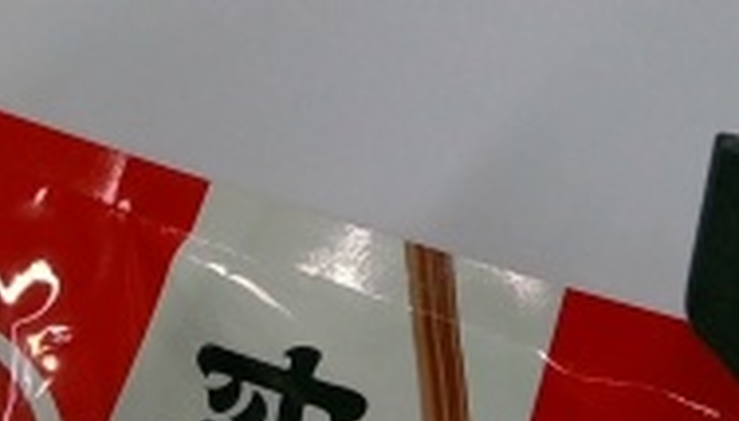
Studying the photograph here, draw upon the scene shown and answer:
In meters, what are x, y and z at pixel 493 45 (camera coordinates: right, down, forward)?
(0.022, -0.030, 0.157)

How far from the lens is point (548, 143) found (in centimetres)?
14.9

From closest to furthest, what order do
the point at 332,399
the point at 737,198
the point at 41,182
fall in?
the point at 737,198 < the point at 332,399 < the point at 41,182

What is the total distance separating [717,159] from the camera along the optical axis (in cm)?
9.7

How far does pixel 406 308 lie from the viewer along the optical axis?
129 millimetres

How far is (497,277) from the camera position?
0.433 ft

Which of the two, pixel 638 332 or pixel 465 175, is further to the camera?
pixel 465 175

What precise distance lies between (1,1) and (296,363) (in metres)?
0.102

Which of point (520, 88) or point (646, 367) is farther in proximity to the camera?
point (520, 88)

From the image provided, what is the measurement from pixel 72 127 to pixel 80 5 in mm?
29

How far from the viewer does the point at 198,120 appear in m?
0.154

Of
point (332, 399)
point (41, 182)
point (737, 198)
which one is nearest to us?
point (737, 198)

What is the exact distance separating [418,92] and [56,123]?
0.068 meters

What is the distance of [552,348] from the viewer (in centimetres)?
12.5

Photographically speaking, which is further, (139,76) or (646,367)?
(139,76)

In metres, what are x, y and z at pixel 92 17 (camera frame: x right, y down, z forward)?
(-0.056, -0.039, 0.164)

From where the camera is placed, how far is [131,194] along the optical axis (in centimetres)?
14.2

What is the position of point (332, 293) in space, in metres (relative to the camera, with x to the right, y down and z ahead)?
(-0.006, 0.012, 0.132)

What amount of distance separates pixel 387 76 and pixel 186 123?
3.8cm

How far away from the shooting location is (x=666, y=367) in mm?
124

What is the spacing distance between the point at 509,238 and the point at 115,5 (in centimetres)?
8.9

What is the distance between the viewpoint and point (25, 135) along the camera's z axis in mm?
147

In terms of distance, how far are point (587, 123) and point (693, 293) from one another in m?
0.045
